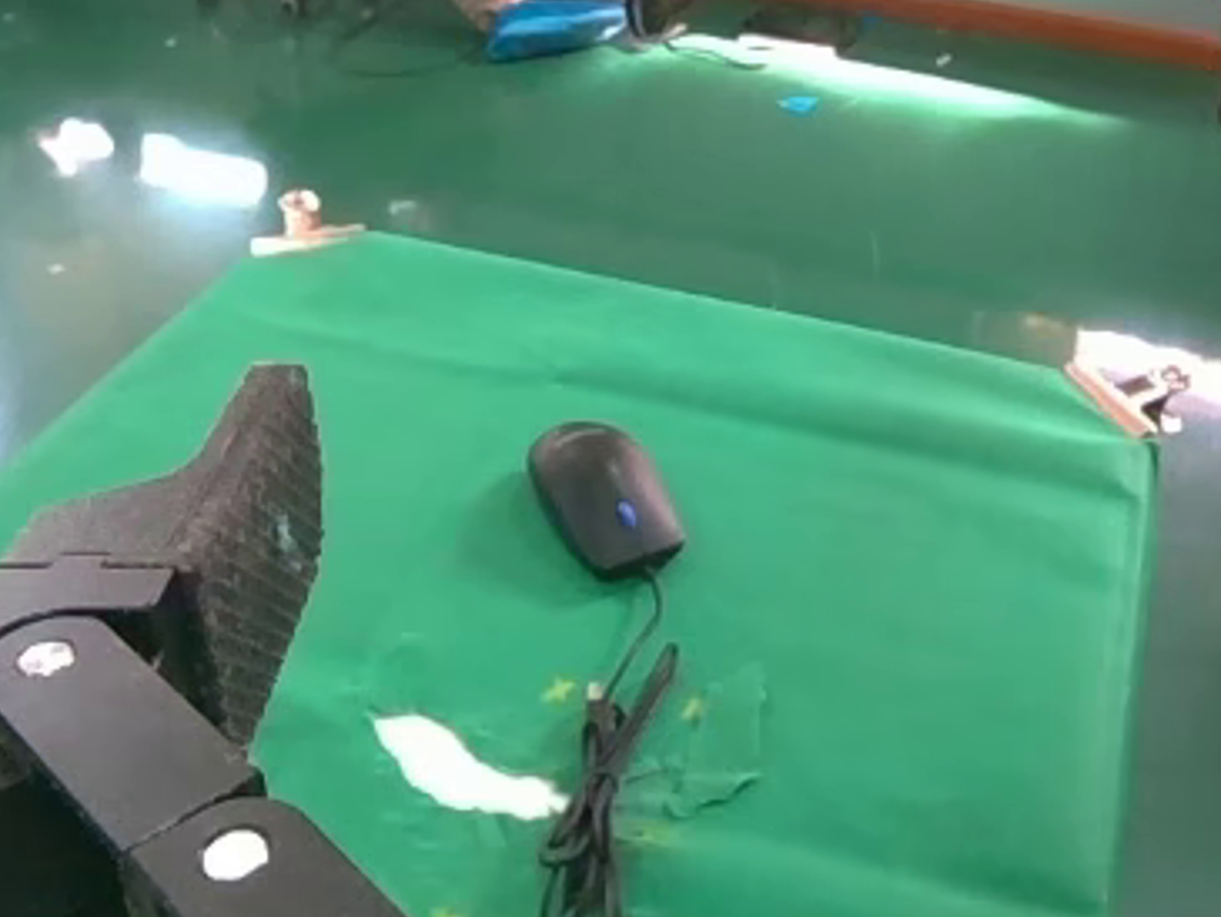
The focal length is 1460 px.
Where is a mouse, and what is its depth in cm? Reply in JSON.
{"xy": [610, 500], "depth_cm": 72.1}
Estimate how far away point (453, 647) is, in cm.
67.0
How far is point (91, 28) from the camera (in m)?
2.75
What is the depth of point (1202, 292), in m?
2.16
